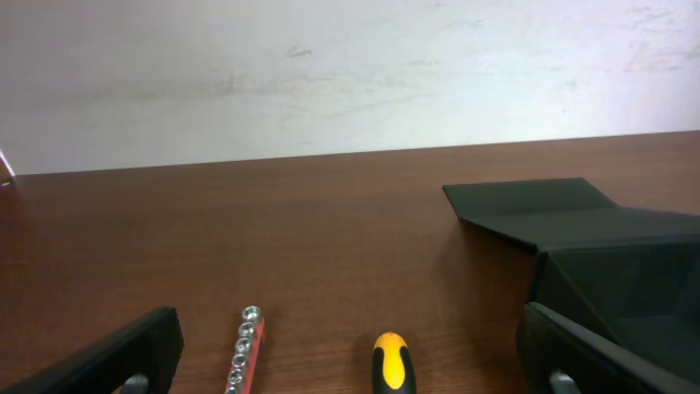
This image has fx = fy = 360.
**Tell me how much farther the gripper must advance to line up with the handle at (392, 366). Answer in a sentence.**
The forward offset of the handle at (392, 366) from the gripper's fingertips along the tool axis is 91 millimetres.

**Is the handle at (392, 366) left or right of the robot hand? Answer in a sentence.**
To reach the handle at (392, 366), the hand has to go right.

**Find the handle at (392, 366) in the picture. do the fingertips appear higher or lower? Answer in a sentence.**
The fingertips are higher in the picture.

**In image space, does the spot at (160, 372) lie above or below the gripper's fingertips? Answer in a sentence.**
In the 2D image, the spot at (160, 372) is below the gripper's fingertips.

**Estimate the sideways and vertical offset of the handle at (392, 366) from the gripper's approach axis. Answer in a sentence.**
The in-plane displacement from the gripper axis to the handle at (392, 366) amounts to 28 millimetres to the right and 131 millimetres down.

